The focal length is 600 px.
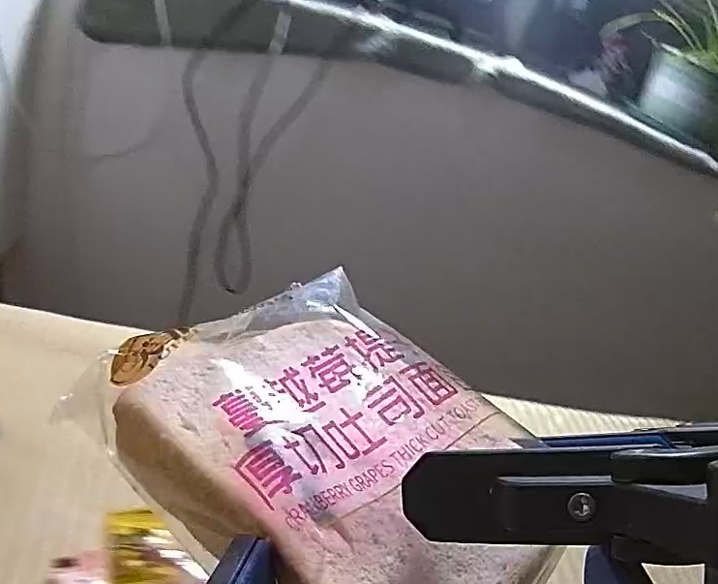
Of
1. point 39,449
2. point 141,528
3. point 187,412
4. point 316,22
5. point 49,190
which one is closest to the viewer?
point 187,412

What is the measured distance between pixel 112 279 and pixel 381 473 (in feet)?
2.00

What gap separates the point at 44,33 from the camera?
0.52m

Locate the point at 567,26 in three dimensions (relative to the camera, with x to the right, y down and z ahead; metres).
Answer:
(0.438, -0.607, 1.182)

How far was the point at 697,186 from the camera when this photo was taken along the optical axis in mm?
650

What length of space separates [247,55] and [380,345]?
485mm

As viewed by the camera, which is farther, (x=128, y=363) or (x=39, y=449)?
(x=39, y=449)

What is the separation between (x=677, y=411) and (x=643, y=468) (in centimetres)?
89.1

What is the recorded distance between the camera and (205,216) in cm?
63.9

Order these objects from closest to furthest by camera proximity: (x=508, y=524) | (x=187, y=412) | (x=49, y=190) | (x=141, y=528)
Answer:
(x=508, y=524) < (x=187, y=412) < (x=141, y=528) < (x=49, y=190)

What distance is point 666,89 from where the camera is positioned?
2.232 feet

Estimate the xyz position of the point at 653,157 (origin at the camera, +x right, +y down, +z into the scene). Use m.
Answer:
(0.339, -0.170, 0.633)

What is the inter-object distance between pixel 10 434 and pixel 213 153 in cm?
41.2

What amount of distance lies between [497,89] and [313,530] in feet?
1.85

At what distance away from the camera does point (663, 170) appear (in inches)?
25.23

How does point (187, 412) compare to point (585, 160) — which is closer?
point (187, 412)

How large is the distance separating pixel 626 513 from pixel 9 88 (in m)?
0.63

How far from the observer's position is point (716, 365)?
2.626 ft

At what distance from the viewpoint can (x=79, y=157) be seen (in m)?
0.59

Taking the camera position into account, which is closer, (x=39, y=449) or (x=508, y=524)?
(x=508, y=524)

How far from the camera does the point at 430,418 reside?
0.480 ft

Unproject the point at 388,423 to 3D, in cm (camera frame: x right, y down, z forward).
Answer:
(0.7, 3.2, 14.2)

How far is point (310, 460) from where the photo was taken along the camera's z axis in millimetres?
128
